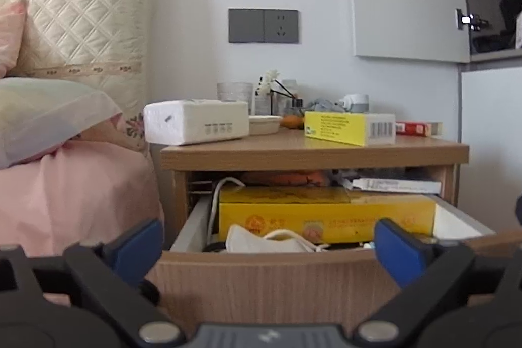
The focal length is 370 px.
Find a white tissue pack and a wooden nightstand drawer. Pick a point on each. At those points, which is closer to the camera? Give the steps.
White tissue pack: at (197, 121), depth ≈ 49.3 cm
Wooden nightstand drawer: at (270, 279), depth ≈ 20.3 cm
Depths: 20.3 < 49.3
Answer: wooden nightstand drawer
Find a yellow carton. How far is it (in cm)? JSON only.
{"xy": [348, 126], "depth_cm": 48.8}
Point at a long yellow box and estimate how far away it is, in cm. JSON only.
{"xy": [325, 211], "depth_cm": 43.3}
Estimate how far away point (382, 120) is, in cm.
46.7
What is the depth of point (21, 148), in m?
0.40
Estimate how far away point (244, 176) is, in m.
0.54
